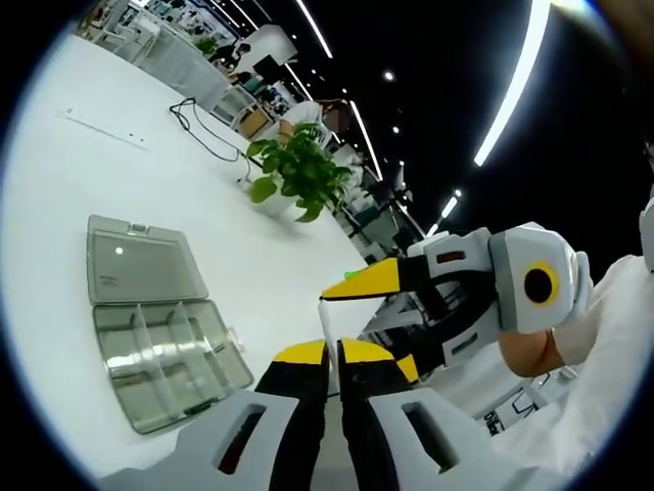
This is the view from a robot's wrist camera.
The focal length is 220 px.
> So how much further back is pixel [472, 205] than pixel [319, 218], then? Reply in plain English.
Taking pixel [319, 218] as the reference, pixel [472, 205] is farther away by 7.4 feet.
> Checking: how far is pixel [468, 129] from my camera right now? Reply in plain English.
Along the camera's viewing axis, pixel [468, 129] is 8.2 feet out.
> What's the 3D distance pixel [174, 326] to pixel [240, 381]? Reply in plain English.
The Euclidean distance from pixel [174, 326] to pixel [240, 381] measures 0.3 feet.
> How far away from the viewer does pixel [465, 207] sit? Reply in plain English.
In this image, the depth of pixel [465, 207] is roughly 12.7 feet.
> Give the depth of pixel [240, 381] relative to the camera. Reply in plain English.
Pixel [240, 381] appears at a camera distance of 0.6 feet.
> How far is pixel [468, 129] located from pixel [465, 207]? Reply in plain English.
The segment joining pixel [468, 129] and pixel [465, 207] has a length of 6.0 feet.
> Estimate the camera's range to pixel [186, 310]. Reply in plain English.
From where the picture was taken, pixel [186, 310] is about 0.7 feet away.
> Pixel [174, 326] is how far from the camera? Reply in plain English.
By my estimate, pixel [174, 326] is 0.6 feet from the camera.
